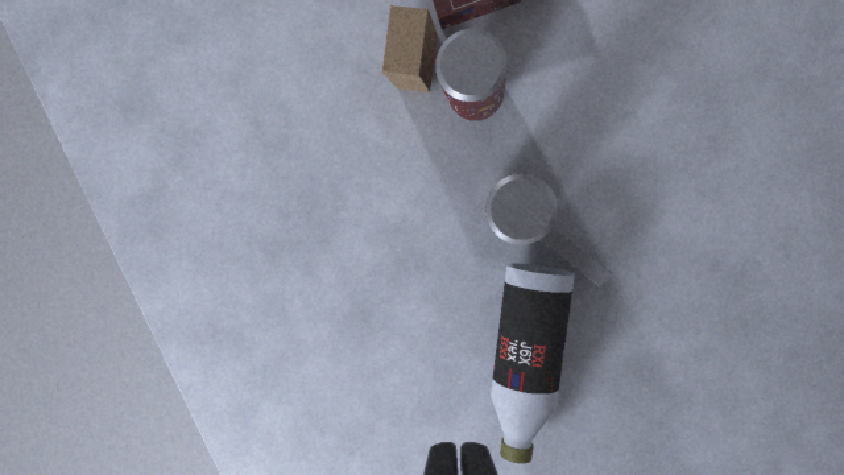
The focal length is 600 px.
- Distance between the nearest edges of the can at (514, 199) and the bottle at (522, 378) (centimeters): 3
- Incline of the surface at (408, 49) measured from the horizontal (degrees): 0
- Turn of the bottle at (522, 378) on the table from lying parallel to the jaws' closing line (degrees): 84
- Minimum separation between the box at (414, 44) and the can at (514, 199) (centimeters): 11
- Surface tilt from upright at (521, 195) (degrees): 90
